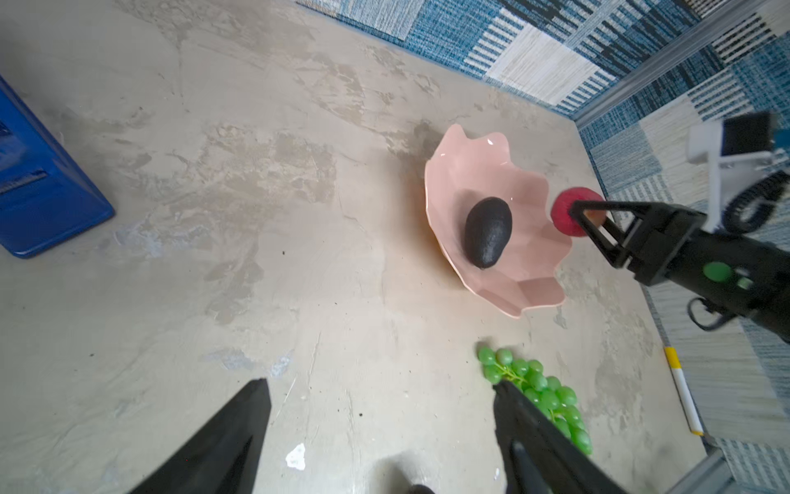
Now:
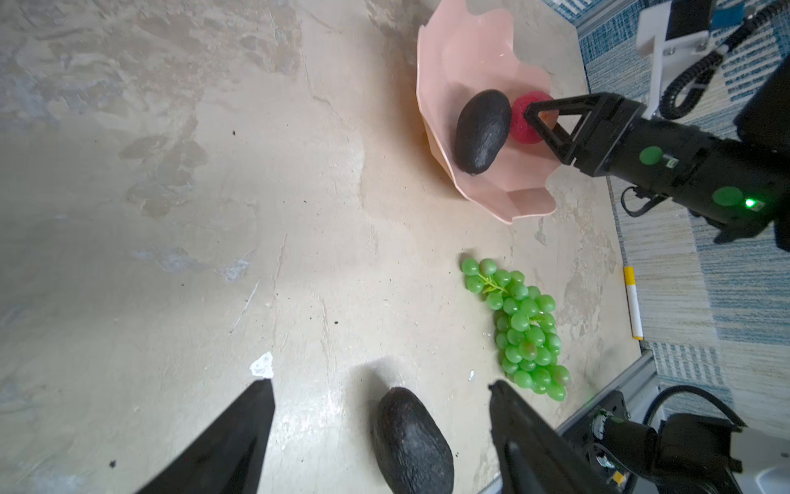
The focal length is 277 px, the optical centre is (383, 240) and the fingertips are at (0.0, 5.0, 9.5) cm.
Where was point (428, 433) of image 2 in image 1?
out of view
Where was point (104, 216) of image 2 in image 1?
[188, 327]
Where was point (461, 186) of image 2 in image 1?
[468, 283]
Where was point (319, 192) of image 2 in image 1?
[347, 294]
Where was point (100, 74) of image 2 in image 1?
[198, 222]
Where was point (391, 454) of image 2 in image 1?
out of view
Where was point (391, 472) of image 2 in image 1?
out of view
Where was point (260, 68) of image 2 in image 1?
[304, 200]
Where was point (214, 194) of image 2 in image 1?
[267, 303]
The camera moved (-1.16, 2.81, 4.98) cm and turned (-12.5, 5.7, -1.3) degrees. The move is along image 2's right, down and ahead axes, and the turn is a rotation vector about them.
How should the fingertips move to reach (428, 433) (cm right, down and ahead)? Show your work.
Same point in image 1: out of view, so can't triangulate
Depth ≈ 21.1 cm
Right of the camera ≈ 3.5 cm
Down from the camera ≈ 13.8 cm
Offset = (right, down, depth) − fingertips = (3.5, 13.8, 21.1) − (0.0, 5.0, 9.5) = (3.5, 8.8, 11.6) cm
Would closing now pinch that exact spot? no
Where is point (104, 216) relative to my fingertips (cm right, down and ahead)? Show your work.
Same point in image 1: (188, 327)
Lens distortion: small
Without the rotation = (188, 327) rotated by (12.5, -5.7, 1.3) degrees = (152, 263)
Shift in x = 152 − 104 = 48 px
Pixels from centre = 152 − 383 = -231 px
Depth = (focal length × move right − pixels from centre × move ahead) ÷ shift = (277 × (-1.16) − (-231) × 4.98) ÷ 48 = (-321.32 − (-1150.38)) ÷ 48 = 829.06 ÷ 48 = 17.3 cm
Right of the camera = (x − centre x) × depth ÷ focal length = (104 − 383) × 17.3 ÷ 277 = -17.4 cm
Down from the camera = (y − centre y) × depth ÷ focal length = (216 − 240) × 17.3 ÷ 277 = -1.5 cm
Offset = (right, down, depth) − fingertips = (-17.4, -1.5, 17.3) − (0.0, 5.0, 9.5) = (-17.4, -6.5, 7.8) cm
Would closing now pinch that exact spot? no
